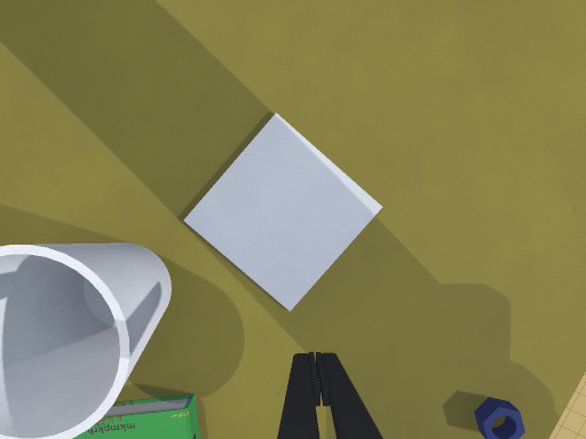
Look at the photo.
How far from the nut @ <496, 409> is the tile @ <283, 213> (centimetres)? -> approximately 14.4 centimeters
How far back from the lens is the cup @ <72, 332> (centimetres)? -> approximately 18.6 centimeters
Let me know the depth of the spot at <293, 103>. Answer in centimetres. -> approximately 20.2 centimeters
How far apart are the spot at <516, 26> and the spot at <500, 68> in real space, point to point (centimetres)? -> approximately 2.1 centimeters
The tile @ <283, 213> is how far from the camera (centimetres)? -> approximately 20.3 centimeters
